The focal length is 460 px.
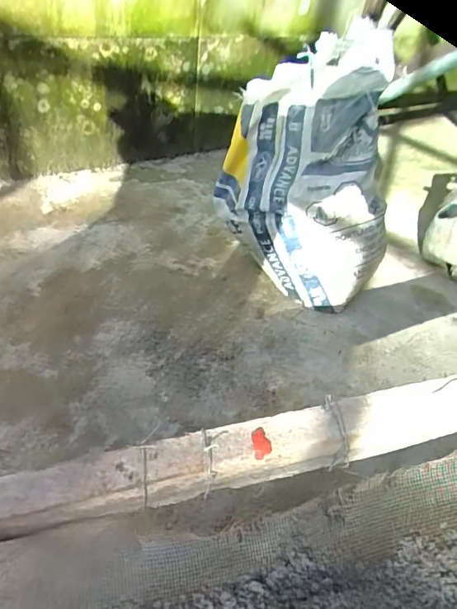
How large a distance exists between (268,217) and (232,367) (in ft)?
1.073

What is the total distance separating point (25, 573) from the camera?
1.766 feet

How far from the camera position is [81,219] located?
1.200 meters

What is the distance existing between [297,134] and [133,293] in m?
0.476

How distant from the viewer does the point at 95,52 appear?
4.085ft

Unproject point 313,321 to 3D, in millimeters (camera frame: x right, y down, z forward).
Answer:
(179, 36, 973)

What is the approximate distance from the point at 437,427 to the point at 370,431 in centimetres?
7.9

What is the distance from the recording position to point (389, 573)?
49.0 cm

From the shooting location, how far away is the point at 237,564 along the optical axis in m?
0.484

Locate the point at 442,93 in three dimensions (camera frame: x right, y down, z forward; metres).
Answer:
(1.072, -1.055, 2.305)

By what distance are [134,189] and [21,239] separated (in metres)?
0.411

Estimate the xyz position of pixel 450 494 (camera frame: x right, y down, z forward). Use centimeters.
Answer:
(25.2, 21.5, 52.1)

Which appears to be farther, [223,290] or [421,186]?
[421,186]

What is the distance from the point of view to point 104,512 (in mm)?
460

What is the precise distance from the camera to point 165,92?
4.898 ft

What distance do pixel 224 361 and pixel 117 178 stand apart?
836mm

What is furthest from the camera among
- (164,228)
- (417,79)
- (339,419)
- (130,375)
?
(417,79)

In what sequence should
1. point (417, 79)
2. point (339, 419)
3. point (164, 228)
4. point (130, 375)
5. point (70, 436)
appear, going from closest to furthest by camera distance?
point (339, 419)
point (70, 436)
point (130, 375)
point (164, 228)
point (417, 79)

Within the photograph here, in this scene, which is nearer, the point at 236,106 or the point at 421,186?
the point at 236,106

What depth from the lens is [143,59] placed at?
138.9cm

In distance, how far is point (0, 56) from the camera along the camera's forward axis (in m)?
1.118

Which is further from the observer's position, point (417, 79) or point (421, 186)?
point (421, 186)

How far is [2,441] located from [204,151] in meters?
1.254
